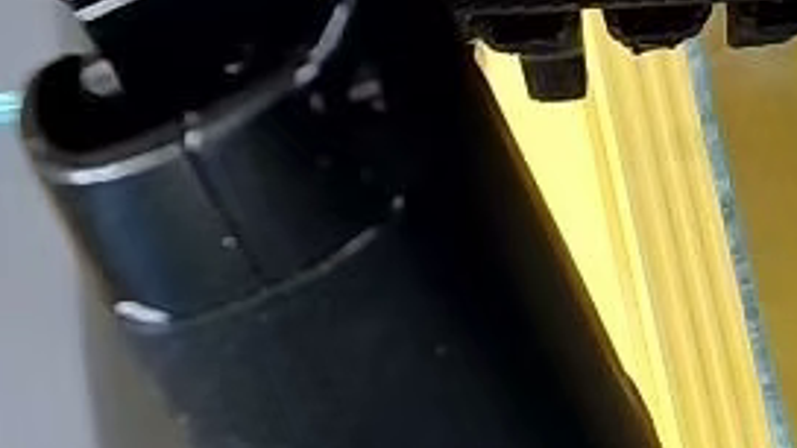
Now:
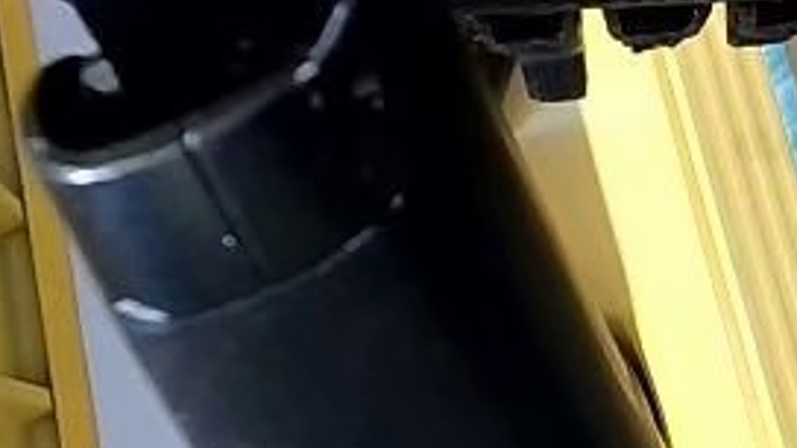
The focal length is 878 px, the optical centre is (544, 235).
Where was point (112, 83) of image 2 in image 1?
on the gripper
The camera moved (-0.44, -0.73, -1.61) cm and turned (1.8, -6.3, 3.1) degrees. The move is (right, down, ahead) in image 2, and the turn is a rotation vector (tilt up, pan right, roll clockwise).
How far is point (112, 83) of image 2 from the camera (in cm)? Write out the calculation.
In image 1: it moves with the camera, so can't triangulate
Estimated depth ≈ 9.0 cm
